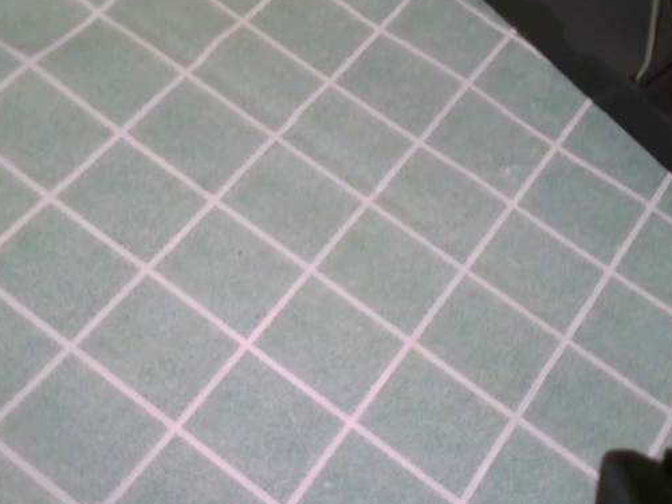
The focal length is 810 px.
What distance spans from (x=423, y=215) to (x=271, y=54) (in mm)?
98

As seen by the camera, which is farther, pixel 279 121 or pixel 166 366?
pixel 279 121

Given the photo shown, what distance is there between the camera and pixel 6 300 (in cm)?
29.2

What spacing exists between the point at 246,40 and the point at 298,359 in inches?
5.79

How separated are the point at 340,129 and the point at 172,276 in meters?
0.10

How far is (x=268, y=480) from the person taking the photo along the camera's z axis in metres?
0.28

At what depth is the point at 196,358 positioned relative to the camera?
0.29 meters

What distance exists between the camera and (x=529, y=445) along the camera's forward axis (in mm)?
299

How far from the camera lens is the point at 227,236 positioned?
0.32 m

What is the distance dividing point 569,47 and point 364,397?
18.9 cm

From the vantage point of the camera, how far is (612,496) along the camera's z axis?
0.11m

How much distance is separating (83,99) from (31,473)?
0.493ft

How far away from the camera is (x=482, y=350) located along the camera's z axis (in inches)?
12.33

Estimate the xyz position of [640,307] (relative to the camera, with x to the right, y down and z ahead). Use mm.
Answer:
(124, 23, 333)

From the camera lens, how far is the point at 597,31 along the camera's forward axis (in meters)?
0.40

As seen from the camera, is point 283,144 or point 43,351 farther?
point 283,144

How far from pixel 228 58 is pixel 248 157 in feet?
0.16

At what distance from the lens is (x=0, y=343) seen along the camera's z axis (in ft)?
0.93

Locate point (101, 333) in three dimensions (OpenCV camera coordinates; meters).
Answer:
(-0.084, 0.029, 0.292)

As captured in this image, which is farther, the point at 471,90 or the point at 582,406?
the point at 471,90

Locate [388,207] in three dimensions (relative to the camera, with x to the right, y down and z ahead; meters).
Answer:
(0.021, -0.018, 0.335)
